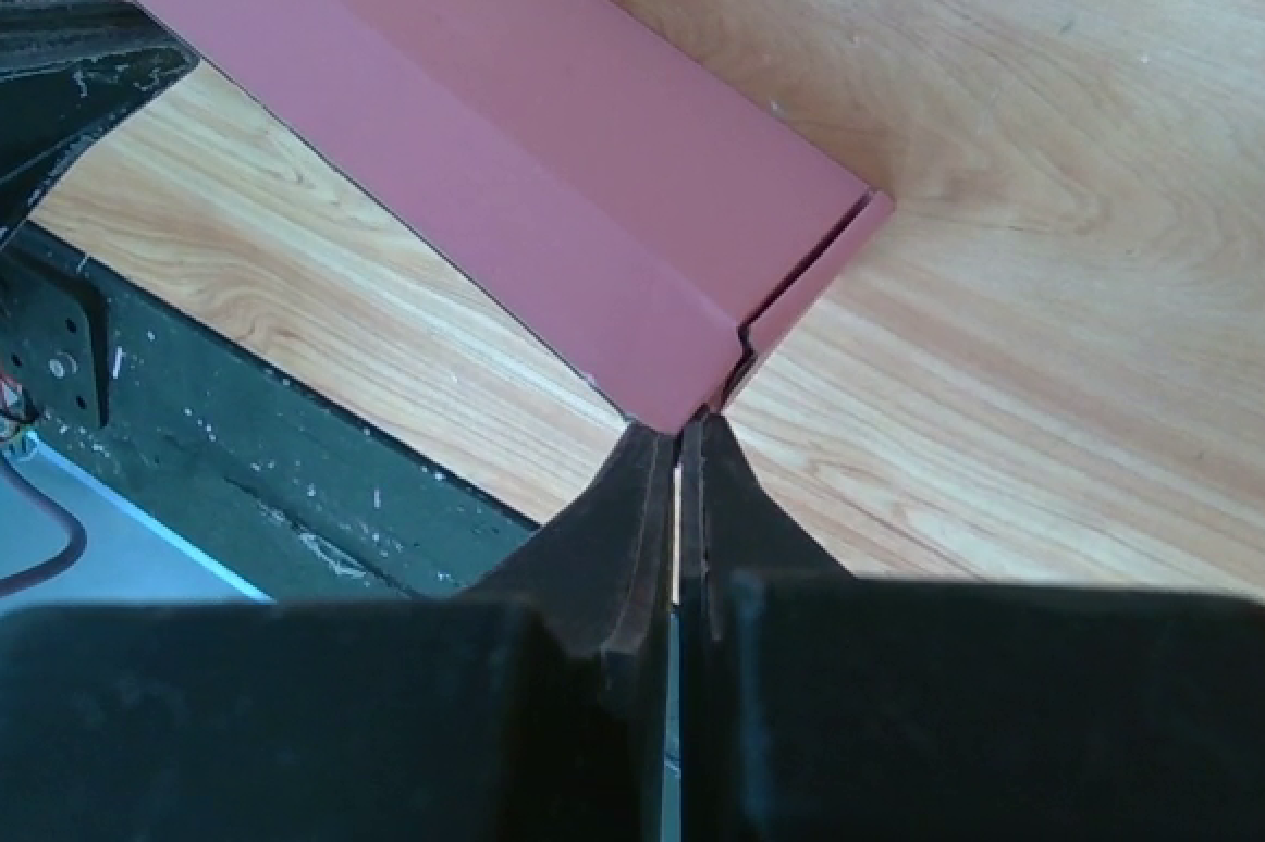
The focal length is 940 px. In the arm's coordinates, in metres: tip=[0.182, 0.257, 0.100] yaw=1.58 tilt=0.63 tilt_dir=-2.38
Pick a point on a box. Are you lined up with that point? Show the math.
Box: at (523, 131)
Spot straight below the gripper: (821, 253)
Error right in the image ≈ -0.029 m
Error up in the image ≈ 0.042 m
Image right, in the arm's axes = (cos(yaw), sin(yaw)) = (cos(1.58), sin(1.58)) = (-0.009, 1.000)
Image up, in the arm's axes = (-sin(yaw), cos(yaw)) = (-1.000, -0.009)
Move = error right · image right + error up · image up = -0.029 · (-0.009, 1.000) + 0.042 · (-1.000, -0.009) = (-0.042, -0.029) m
Goal = tip + move = (0.182, 0.257) + (-0.042, -0.029) = (0.140, 0.228) m
Distance to move = √((-0.042)² + (-0.029)²) = 0.051 m
Lined up (within 0.02 m)? 0.051 ≥ 0.02, so no
